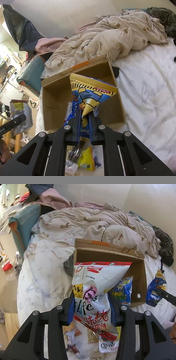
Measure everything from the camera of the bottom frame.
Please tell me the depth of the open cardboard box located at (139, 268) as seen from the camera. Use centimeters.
31.3

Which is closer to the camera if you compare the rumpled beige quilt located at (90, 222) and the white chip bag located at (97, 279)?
white chip bag

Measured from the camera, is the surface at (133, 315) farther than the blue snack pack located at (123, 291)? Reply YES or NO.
NO

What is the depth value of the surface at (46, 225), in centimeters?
49.9

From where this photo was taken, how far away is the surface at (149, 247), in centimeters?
54.6

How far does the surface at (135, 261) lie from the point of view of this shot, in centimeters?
31.3

